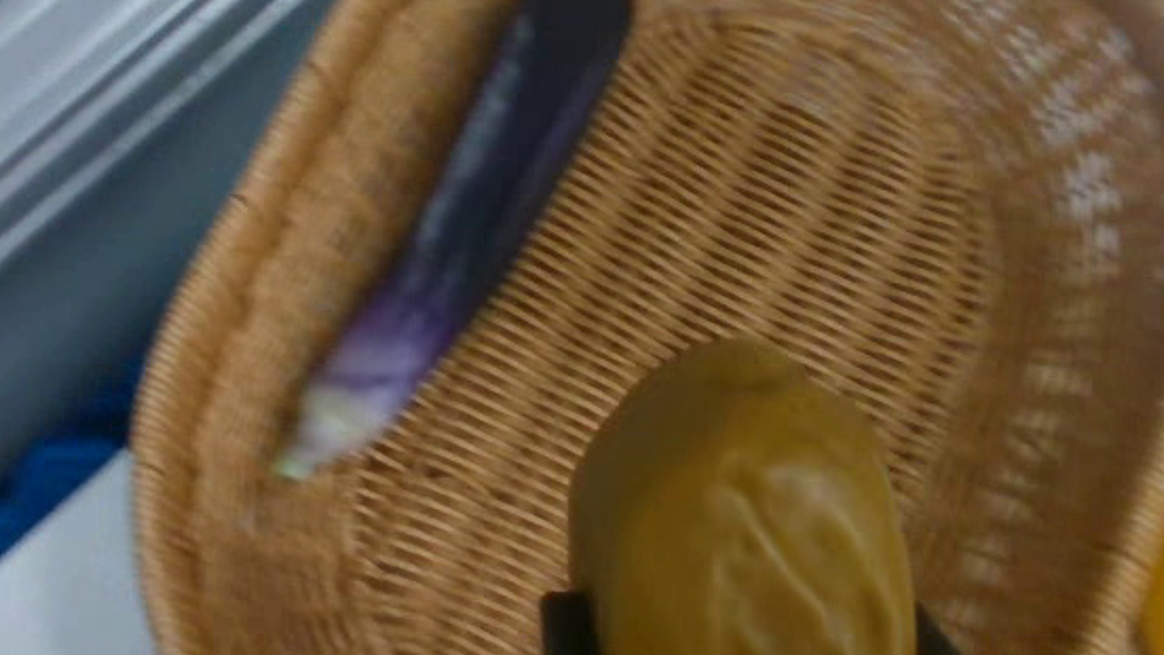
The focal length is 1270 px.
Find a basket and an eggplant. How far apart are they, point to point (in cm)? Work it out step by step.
Basket: pixel (898, 199), depth ≈ 43.2 cm
Eggplant: pixel (463, 199), depth ≈ 41.2 cm
Offset across the image ≈ 14.6 cm
Depth offset = 43.2 − 41.2 = 2.0 cm
Straight-line distance = √(offset across the image² + depth offset²) = √(14.6² + 2.0²) = 14.7 cm
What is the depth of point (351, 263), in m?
0.419
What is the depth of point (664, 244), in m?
0.432
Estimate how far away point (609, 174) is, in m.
0.439
